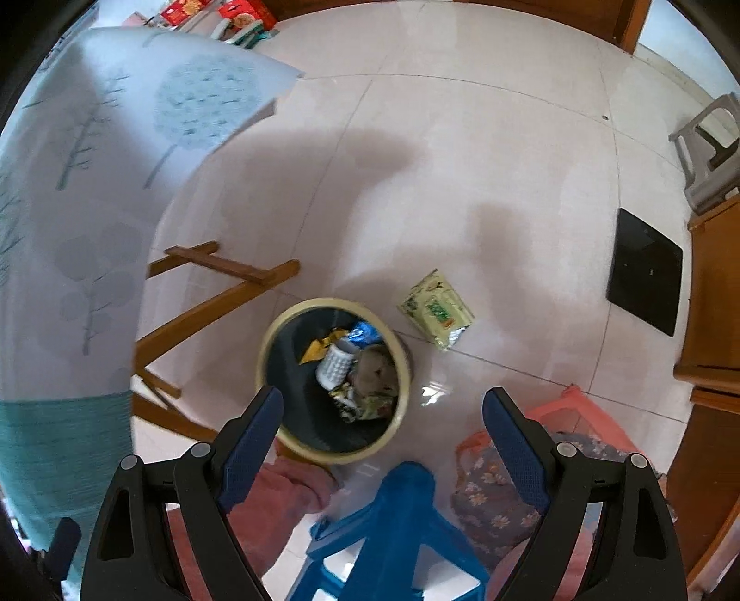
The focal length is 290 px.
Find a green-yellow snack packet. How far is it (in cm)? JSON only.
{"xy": [437, 308], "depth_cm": 59.2}
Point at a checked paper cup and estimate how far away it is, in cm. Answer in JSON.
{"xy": [336, 364], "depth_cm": 52.4}
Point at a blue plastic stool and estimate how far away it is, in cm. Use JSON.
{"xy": [397, 522], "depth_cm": 41.5}
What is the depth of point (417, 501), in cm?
47.5
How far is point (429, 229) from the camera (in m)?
0.62
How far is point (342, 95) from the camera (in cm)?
71.8
